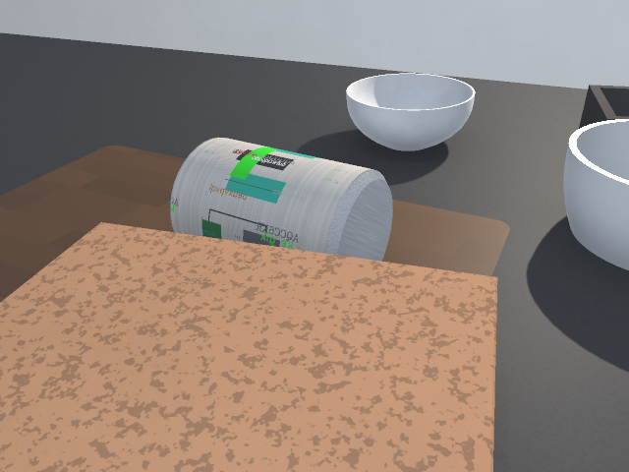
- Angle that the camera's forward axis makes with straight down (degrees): 59
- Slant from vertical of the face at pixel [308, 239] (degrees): 22
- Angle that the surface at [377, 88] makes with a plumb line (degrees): 9
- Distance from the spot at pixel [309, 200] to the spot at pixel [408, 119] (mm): 202
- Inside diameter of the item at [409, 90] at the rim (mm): 108
